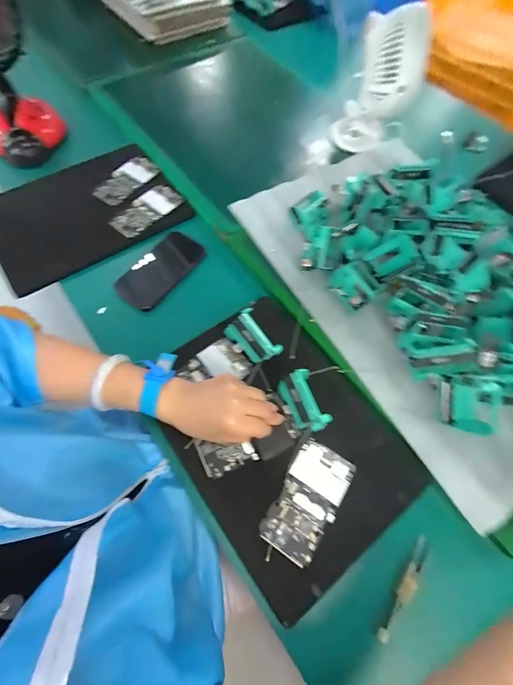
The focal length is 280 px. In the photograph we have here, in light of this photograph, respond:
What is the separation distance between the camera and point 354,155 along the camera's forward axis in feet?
1.982

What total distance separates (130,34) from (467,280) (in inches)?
30.85

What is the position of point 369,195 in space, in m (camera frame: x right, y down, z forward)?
(0.177, -0.232, 0.480)

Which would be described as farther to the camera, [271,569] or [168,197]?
[168,197]

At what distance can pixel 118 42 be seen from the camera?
0.618 metres

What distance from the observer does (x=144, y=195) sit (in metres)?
0.510

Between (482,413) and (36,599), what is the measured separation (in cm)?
48.3

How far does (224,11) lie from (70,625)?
3.232ft

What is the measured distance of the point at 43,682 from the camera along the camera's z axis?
0.123m

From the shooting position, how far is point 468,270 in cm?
42.0

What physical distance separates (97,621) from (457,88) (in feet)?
5.688

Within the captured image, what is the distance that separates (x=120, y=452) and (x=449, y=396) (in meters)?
0.422

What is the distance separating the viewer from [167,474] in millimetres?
385

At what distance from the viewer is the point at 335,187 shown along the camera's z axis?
52.9 centimetres

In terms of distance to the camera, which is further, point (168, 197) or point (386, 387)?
point (168, 197)

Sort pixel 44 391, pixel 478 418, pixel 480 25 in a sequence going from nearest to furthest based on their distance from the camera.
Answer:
pixel 44 391 → pixel 478 418 → pixel 480 25

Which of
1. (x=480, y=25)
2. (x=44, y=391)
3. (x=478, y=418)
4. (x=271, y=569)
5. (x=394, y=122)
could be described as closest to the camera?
(x=44, y=391)

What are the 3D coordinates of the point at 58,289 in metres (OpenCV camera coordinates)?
(-0.314, -0.082, 0.433)

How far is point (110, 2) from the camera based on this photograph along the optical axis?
0.514 meters

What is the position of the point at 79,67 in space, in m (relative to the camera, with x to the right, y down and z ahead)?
(-0.423, -0.647, 0.684)

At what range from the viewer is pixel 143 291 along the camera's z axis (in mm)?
471

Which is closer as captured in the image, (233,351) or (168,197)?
(233,351)

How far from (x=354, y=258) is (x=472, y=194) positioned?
0.226 meters
